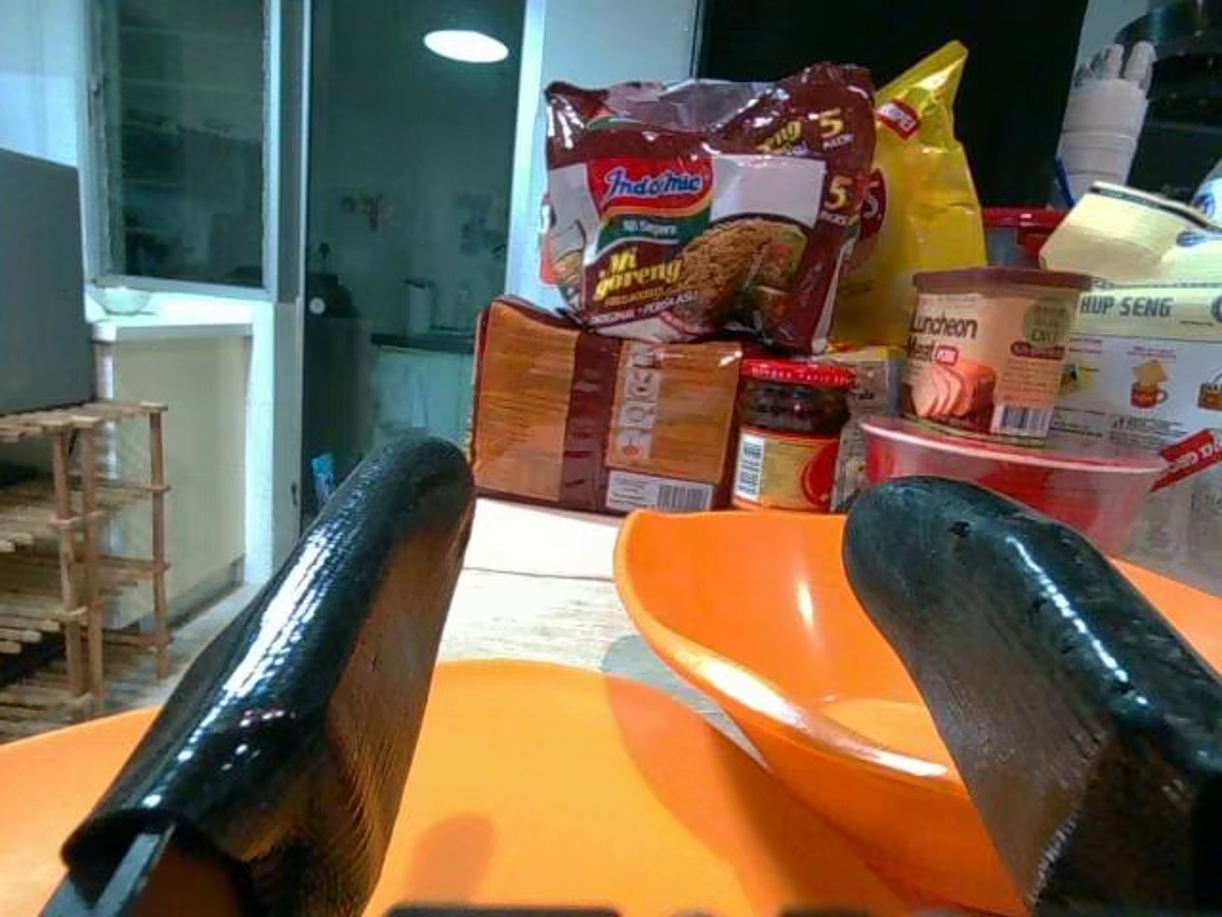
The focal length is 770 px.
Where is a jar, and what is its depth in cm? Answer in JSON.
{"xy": [795, 400], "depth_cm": 41.5}
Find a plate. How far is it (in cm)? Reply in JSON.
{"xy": [566, 784], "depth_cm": 19.2}
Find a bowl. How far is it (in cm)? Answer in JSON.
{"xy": [1093, 495], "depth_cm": 32.1}
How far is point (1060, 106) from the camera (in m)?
0.582
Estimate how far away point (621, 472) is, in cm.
48.1
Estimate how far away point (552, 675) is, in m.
0.231
